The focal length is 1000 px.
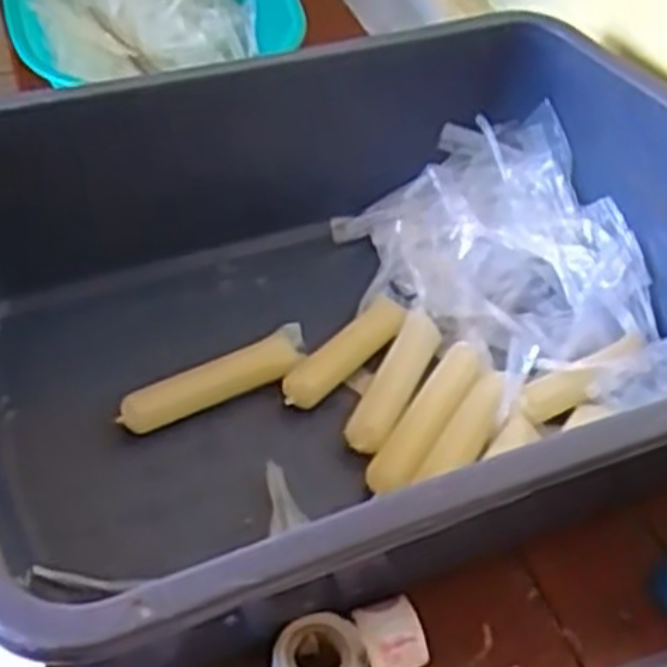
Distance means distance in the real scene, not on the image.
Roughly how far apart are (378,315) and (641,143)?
0.22 metres

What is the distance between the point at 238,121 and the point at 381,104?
0.11m

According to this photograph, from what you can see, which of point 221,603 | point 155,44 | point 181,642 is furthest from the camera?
point 155,44

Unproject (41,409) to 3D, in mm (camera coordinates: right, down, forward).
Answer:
(-183, 47, 629)

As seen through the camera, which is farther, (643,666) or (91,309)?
(91,309)

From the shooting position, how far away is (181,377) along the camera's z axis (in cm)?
62.4

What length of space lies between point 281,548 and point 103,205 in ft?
1.20

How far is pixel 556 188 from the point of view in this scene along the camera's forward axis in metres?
0.74

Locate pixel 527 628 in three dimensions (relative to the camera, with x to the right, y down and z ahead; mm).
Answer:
(105, 160, 554)

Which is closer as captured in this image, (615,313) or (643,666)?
(643,666)

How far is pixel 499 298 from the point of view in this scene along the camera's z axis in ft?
2.37

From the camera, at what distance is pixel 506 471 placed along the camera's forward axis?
1.456ft

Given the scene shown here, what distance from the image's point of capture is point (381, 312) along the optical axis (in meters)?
0.68

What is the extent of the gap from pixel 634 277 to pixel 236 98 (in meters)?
0.30

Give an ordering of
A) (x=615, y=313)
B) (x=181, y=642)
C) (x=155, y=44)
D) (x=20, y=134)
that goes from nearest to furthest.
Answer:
(x=181, y=642) → (x=20, y=134) → (x=615, y=313) → (x=155, y=44)

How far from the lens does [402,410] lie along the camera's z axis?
625 millimetres

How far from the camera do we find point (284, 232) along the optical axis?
73.9 cm

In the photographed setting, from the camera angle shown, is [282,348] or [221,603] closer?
[221,603]

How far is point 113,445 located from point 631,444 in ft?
1.02

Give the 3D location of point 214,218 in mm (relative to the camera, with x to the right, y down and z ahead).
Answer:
(-89, -86, 736)

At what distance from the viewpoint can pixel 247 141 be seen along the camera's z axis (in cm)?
70.7

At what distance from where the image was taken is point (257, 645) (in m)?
0.51

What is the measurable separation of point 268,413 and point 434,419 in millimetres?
105
